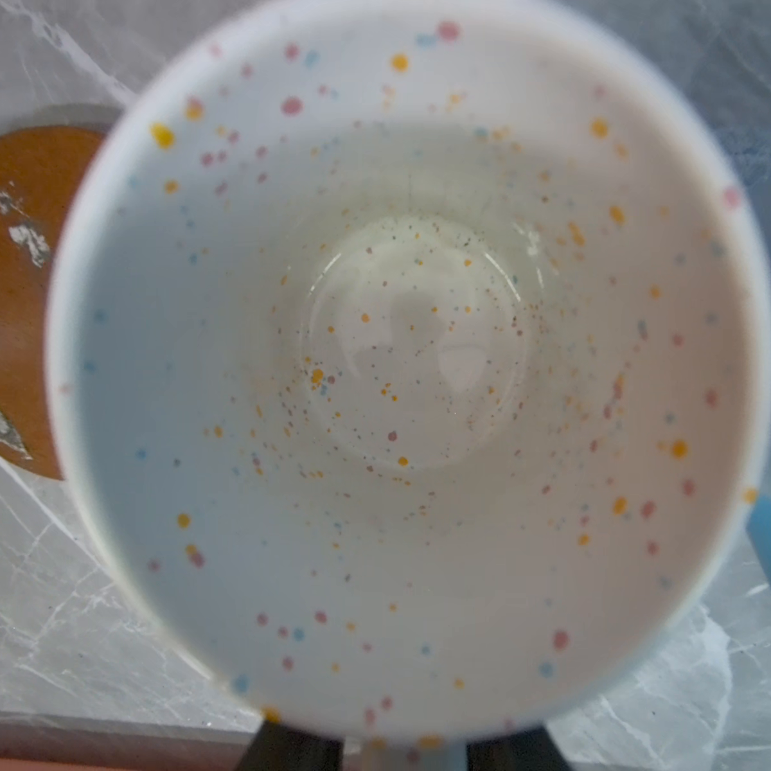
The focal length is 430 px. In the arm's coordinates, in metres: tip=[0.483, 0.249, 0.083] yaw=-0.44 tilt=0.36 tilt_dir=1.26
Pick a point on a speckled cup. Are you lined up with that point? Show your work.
Speckled cup: pixel (408, 333)
Going straight down, the gripper lands at: (412, 498)
Error right in the image ≈ -0.001 m
Error up in the image ≈ 0.057 m
Image right, in the arm's axes = (cos(yaw), sin(yaw)) = (cos(-0.44), sin(-0.44)) = (0.905, -0.426)
Image up, in the arm's axes = (-sin(yaw), cos(yaw)) = (0.426, 0.905)
Move = error right * image right + error up * image up = -0.001 * (0.905, -0.426) + 0.057 * (0.426, 0.905) = (0.023, 0.052) m
Goal = tip + move = (0.483, 0.249) + (0.023, 0.052) = (0.506, 0.301) m
Length of the move = sqrt(0.023^2 + 0.052^2) = 0.057 m
Lined up (within 0.02 m)? 0.057 >= 0.02, so no
